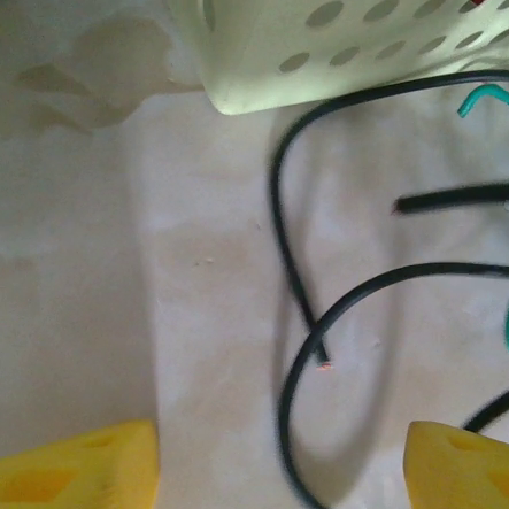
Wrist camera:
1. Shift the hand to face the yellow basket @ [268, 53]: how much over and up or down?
0.3 cm to the left and 7.3 cm up in the end effector's frame.
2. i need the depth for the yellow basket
About 9.5 cm from the camera.
